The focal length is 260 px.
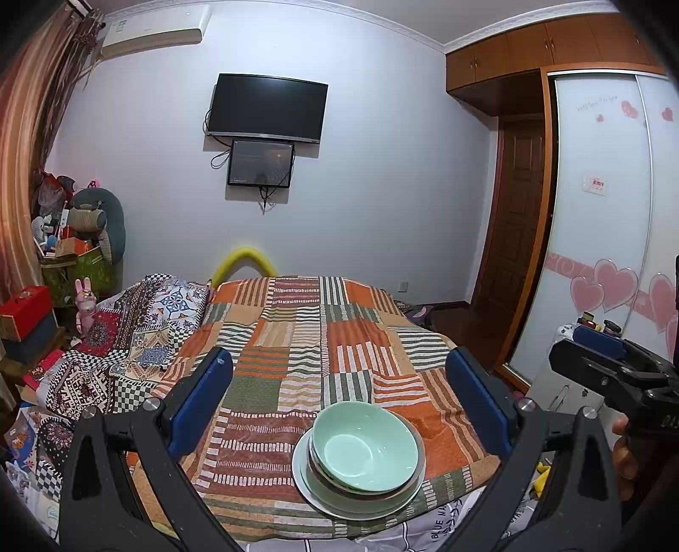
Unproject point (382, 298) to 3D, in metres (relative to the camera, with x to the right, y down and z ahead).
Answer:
(0.176, 0.100, 1.072)

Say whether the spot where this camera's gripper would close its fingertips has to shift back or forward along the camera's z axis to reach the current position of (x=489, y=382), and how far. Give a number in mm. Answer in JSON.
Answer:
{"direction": "back", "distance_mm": 46}

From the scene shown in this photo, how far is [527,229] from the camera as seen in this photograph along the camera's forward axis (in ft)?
5.761

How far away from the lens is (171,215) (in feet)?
4.552

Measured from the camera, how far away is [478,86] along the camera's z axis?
1435 millimetres

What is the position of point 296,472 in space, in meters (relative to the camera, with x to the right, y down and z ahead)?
(-0.062, 0.279, 0.286)

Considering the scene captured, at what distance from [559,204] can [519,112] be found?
50.03 inches

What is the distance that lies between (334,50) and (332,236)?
1.421m

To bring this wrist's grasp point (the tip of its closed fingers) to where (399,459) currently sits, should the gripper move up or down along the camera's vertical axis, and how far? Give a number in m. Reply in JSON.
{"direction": "down", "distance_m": 0.212}

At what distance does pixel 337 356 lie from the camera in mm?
588

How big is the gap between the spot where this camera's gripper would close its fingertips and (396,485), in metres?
0.235

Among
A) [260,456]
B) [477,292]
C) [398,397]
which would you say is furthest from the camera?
[477,292]

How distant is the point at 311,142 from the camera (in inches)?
59.51

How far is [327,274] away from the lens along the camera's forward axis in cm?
190.1

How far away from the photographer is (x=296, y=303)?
36.27 inches

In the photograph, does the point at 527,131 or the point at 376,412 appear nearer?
the point at 376,412

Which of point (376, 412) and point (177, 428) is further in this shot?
point (376, 412)

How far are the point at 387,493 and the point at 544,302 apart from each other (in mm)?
1453

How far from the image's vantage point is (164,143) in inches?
48.13

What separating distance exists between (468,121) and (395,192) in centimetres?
110.6

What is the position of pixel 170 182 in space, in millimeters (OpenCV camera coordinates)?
(-1075, -583, 1322)

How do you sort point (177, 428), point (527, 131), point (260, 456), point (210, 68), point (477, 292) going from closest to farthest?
point (177, 428), point (260, 456), point (210, 68), point (527, 131), point (477, 292)

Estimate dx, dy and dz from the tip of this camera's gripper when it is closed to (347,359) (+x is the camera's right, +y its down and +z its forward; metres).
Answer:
(0.017, 0.158, 0.446)

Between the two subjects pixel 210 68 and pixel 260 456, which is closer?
pixel 260 456

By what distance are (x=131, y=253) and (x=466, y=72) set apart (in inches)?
112.37

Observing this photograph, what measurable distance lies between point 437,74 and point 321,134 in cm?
129.3

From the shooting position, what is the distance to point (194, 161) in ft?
4.399
